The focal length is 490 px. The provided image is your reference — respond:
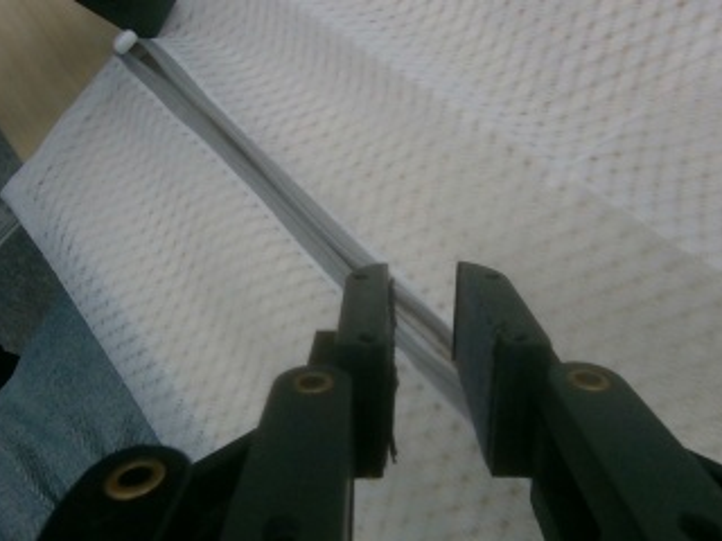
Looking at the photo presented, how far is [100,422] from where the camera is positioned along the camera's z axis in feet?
0.75

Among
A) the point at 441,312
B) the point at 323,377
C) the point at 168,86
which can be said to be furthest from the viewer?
the point at 168,86

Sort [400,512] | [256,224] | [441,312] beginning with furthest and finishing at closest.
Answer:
[256,224]
[441,312]
[400,512]

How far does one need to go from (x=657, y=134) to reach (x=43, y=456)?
11.22 inches

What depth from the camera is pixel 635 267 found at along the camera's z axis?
5.51 inches

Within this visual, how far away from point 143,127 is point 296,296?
0.11 meters

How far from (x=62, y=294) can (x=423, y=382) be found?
0.731 ft

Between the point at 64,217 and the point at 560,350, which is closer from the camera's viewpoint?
the point at 560,350

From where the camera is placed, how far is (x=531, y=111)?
16.6 centimetres

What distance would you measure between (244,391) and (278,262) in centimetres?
4.5

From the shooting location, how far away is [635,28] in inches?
6.24

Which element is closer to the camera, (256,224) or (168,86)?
(256,224)

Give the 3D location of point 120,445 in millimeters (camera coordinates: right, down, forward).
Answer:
(-109, 79, 225)

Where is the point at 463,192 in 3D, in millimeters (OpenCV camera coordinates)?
(35, -26, 163)

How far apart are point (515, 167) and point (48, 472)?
24.2cm

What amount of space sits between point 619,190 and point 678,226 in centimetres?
1.9

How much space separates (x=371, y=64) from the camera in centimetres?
18.7

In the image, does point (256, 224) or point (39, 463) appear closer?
point (256, 224)

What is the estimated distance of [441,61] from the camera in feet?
0.60

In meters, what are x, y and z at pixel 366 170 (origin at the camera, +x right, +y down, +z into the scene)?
(0.002, -0.036, 0.178)

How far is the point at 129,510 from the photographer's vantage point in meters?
0.05

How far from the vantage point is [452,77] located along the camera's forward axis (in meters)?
0.18

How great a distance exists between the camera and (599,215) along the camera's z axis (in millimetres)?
147
